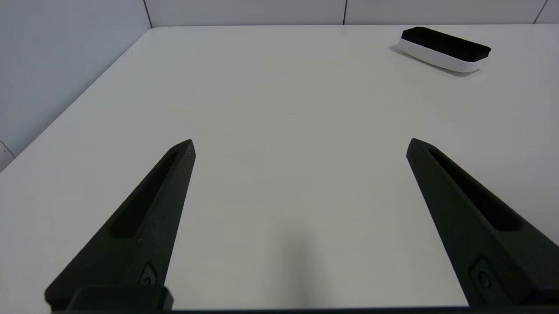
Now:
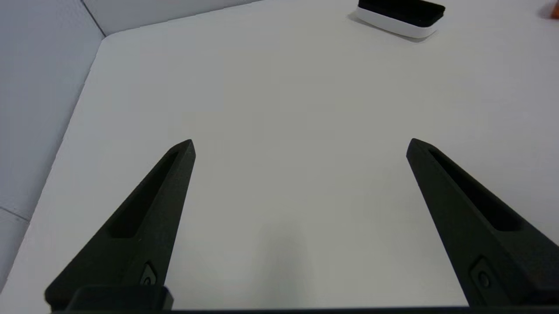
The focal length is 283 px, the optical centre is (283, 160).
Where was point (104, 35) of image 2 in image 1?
[150, 26]
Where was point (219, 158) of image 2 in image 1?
[237, 137]
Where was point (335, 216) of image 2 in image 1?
[359, 212]
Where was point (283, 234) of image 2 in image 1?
[294, 220]
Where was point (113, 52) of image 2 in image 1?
[155, 40]
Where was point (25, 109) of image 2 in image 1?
[56, 54]
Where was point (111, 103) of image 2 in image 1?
[140, 75]
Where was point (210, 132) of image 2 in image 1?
[233, 113]
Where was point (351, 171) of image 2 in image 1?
[382, 172]
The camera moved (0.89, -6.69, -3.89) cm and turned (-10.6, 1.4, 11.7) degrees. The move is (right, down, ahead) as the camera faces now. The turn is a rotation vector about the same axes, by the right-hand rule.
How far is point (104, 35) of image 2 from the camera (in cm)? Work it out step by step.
In image 1: (150, 26)
Lens distortion: small
Without the rotation = (150, 26) rotated by (10.6, -1.4, -11.7) degrees = (94, -11)
Shift in y = -11 - 35 = -46 px
Pixels from centre = -11 - 160 = -171 px
Depth = (focal length * move down - pixels from centre * move ahead) / shift = (283 * (-6.69) - (-171) * (-3.89)) / (-46) = (-1893.27 - 665.19) / (-46) = -2558.46 / (-46) = 55.6 cm
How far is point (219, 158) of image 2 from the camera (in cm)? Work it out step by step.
In image 1: (237, 137)
Lens distortion: small
Without the rotation = (237, 137) rotated by (10.6, -1.4, -11.7) degrees = (219, 94)
Shift in y = 94 - 158 = -64 px
Pixels from centre = 94 - 160 = -66 px
Depth = (focal length * move down - pixels from centre * move ahead) / shift = (283 * (-6.69) - (-66) * (-3.89)) / (-64) = (-1893.27 - 256.74) / (-64) = -2150.01 / (-64) = 33.6 cm
